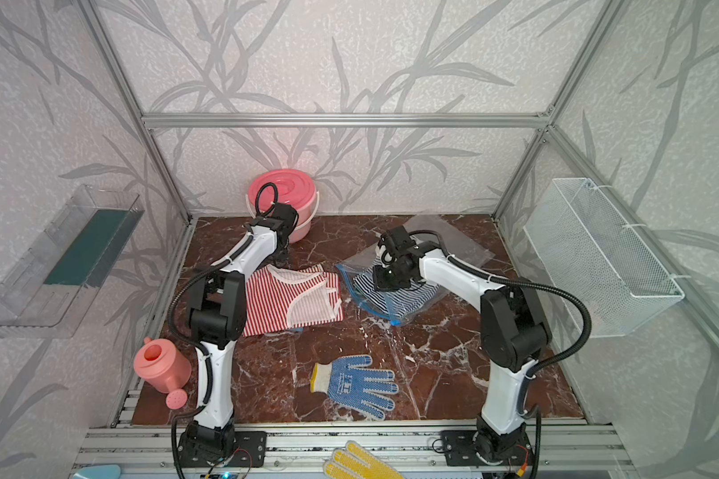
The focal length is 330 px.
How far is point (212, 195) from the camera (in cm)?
119.9
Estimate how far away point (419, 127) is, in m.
1.016
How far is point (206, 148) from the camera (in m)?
1.053
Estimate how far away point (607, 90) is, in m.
0.795
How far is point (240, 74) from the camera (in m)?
0.884
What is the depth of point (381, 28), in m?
0.799
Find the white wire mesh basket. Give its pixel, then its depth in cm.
(623, 285), 61.5 cm
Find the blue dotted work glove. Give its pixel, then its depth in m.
(347, 381), 0.846 m
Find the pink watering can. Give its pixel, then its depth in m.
(159, 362), 0.765 m
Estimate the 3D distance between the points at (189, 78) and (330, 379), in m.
0.887
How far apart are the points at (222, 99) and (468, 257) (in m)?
0.920
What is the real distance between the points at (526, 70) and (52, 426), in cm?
140.6
